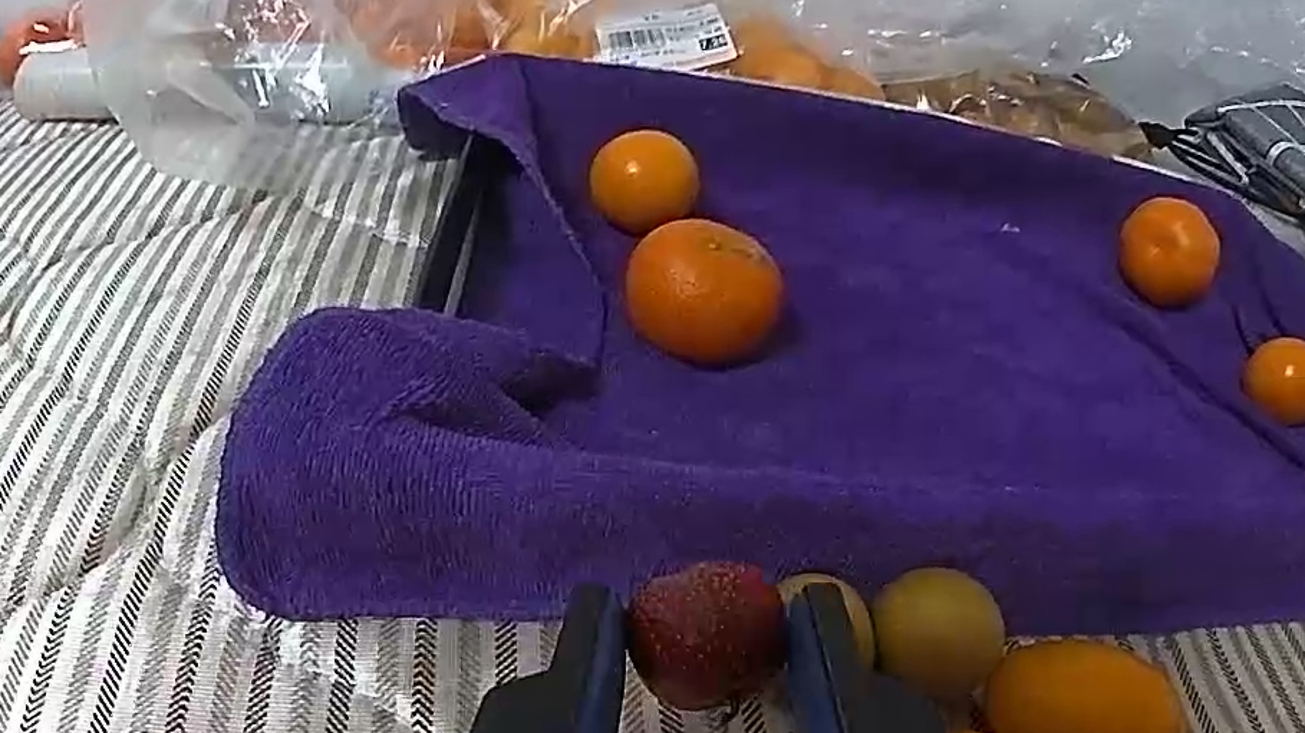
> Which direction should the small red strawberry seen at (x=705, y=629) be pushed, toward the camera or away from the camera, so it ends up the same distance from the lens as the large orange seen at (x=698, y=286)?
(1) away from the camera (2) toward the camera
1
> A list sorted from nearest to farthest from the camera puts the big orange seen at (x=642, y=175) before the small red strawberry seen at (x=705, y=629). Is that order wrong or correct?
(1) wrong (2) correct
1
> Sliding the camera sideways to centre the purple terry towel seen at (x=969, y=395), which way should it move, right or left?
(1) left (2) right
2
